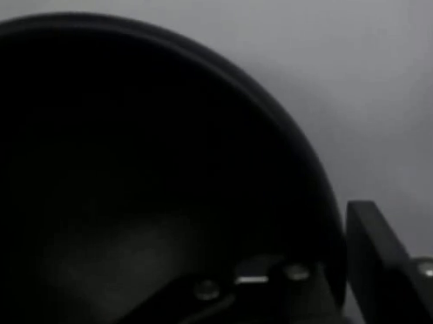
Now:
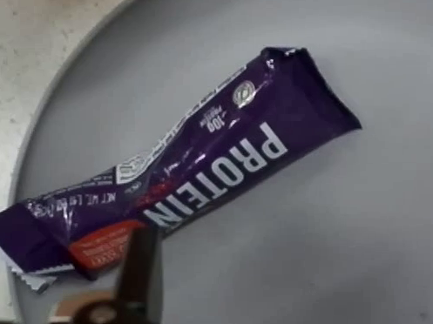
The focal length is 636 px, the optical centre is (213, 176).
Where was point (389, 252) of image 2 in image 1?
hidden
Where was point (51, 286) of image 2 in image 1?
out of view
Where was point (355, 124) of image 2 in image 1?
out of view
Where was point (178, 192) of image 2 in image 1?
out of view
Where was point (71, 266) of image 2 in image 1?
out of view
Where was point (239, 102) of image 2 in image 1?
out of view
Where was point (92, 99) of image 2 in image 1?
out of view
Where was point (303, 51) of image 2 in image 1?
out of view
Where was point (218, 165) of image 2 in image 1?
out of view
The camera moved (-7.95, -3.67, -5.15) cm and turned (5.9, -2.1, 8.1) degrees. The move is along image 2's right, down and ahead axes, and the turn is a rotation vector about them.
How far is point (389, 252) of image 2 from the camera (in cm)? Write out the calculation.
Match in image 1: hidden, so can't triangulate
Depth: about 25.7 cm
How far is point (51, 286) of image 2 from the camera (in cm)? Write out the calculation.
Match in image 1: out of view, so can't triangulate
Depth: about 27.6 cm
